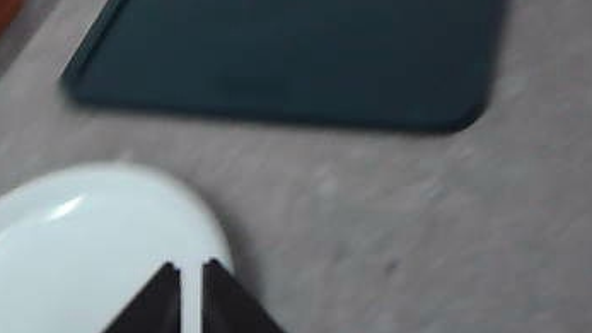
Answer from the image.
Depth to the plate located at (24, 287), please. Report lengths in centimeters. ~40.5cm
Sideways move to line up with the plate located at (24, 287), please. Report lengths in centimeters. left: 8.6cm
